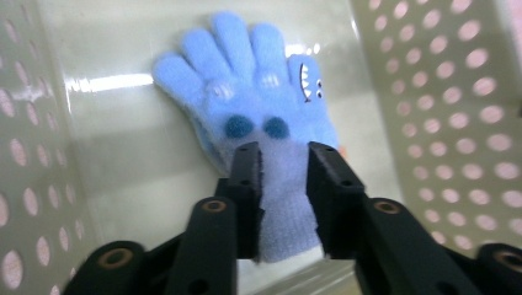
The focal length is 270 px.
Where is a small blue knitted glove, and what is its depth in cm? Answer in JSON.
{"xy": [246, 92], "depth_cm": 13.9}
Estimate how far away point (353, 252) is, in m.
0.078
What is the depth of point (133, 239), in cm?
13.3
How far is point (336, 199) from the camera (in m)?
0.074
